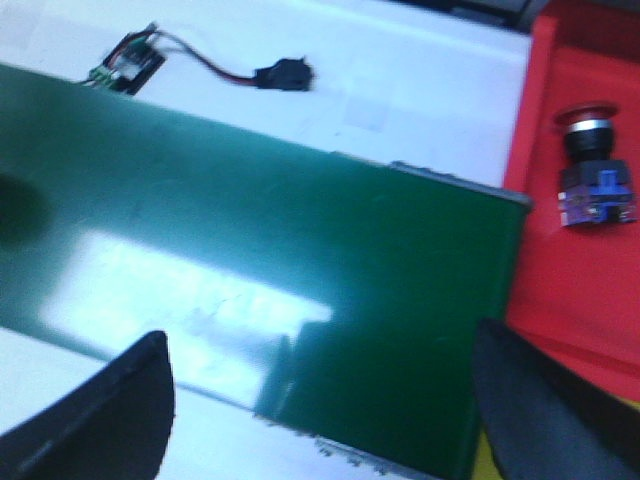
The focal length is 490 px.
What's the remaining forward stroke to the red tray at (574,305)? Around 0.182 m forward.
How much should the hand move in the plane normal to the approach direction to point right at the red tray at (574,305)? The gripper should go 0.160 m right and 0.086 m down.
